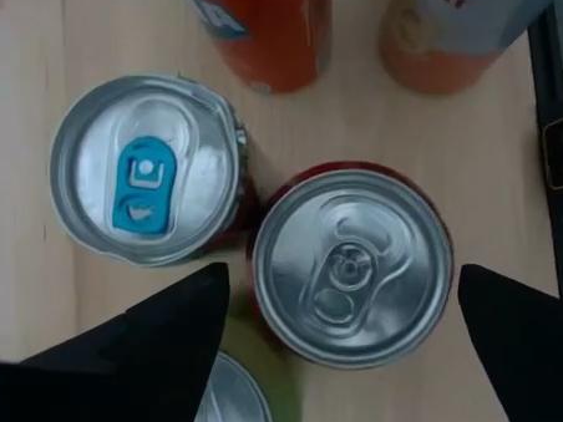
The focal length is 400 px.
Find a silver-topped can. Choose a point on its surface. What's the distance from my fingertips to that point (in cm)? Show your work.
Where the fingertips would meet: pixel (349, 284), depth: about 11.0 cm
Silver-topped can: pixel (351, 252), depth: about 11.4 cm
Ahead = object depth - fingertip depth = 11.4 - 11.0 = 0.4 cm
Right of the fingertips: about 0.1 cm
Down from the fingertips: about -0.8 cm
Straight-line distance = sqrt(ahead^2 + right^2 + down^2) = sqrt(0.4^2 + 0.1^2 + (-0.8)^2) = 0.9 cm
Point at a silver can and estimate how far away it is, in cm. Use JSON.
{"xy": [232, 410], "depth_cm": 11.3}
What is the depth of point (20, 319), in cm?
28.6
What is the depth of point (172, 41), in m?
0.29
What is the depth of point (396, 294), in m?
0.11
